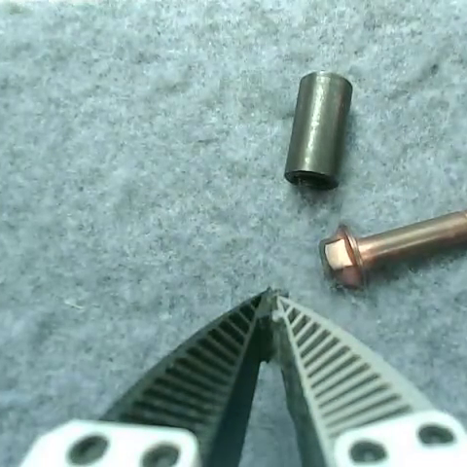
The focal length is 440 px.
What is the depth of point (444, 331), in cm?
13.6
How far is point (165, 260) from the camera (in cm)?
14.6
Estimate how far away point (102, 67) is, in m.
0.161
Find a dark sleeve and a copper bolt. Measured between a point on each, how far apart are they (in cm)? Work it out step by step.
Dark sleeve: at (319, 127), depth ≈ 13.6 cm
Copper bolt: at (435, 237), depth ≈ 13.3 cm
Offset across the image ≈ 4.9 cm
Depth offset = 13.6 − 13.3 = 0.3 cm
Distance = √(offset across the image² + depth offset²) = √(4.9² + 0.3²) = 4.9 cm
